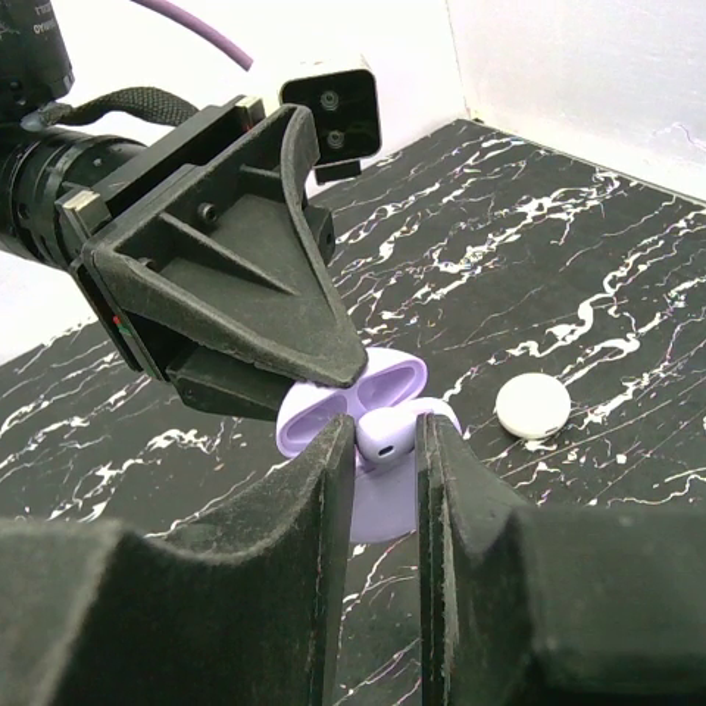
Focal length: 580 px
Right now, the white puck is 25.6 centimetres from the gripper tips.
